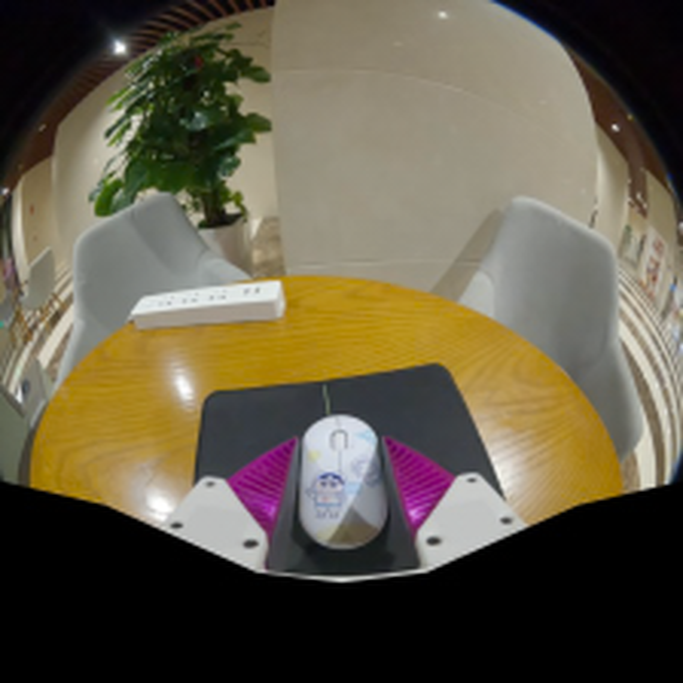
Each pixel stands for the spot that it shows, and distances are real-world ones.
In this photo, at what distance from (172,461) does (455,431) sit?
0.854ft

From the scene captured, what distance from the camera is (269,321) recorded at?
1.075 ft

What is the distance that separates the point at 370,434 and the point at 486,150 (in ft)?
2.923

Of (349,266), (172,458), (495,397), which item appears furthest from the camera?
(349,266)

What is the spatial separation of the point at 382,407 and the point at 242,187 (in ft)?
11.388

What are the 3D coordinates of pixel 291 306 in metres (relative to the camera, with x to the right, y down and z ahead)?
(-0.068, -0.045, 0.350)

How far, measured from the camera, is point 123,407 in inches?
8.83

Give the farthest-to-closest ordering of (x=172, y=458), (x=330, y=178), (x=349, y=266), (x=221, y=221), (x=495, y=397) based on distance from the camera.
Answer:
(x=221, y=221), (x=349, y=266), (x=330, y=178), (x=495, y=397), (x=172, y=458)

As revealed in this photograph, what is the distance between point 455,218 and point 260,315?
0.738 m

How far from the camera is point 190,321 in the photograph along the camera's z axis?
31.9 cm

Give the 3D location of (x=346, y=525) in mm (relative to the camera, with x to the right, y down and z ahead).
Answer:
(3, 118, 140)

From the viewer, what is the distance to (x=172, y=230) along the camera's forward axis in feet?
2.444

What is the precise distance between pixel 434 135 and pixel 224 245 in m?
1.297

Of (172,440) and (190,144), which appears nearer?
(172,440)

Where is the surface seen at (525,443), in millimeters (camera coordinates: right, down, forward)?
(178, 100, 197)

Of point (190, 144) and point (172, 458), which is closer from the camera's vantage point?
point (172, 458)

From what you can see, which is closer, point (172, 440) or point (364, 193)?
point (172, 440)

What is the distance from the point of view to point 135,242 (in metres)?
0.677

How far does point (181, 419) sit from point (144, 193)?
3.783ft

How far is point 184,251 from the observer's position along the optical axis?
78.3 cm

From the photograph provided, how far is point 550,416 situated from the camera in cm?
21.5

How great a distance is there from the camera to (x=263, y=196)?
9.527 ft

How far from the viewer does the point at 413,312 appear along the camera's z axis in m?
0.341
